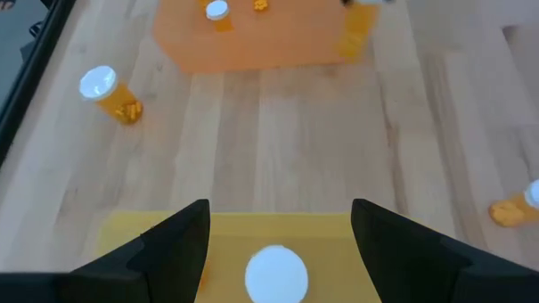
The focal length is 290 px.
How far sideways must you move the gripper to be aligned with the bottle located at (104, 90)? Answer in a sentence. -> Measured left/right from the fingertips, the bottle located at (104, 90) sits 17.6 centimeters to the left.
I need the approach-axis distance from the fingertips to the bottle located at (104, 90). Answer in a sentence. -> The bottle located at (104, 90) lies ahead of the gripper tips, along the gripper axis, by 22.4 centimeters.
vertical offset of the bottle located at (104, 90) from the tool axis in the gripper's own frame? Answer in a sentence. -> In the eye-in-hand camera, the up/down gap between the gripper's aim and the bottle located at (104, 90) is 2.3 centimeters up.
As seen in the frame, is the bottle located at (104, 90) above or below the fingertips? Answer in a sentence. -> The bottle located at (104, 90) appears above the fingertips in the frame.
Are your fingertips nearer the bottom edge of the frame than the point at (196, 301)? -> No.
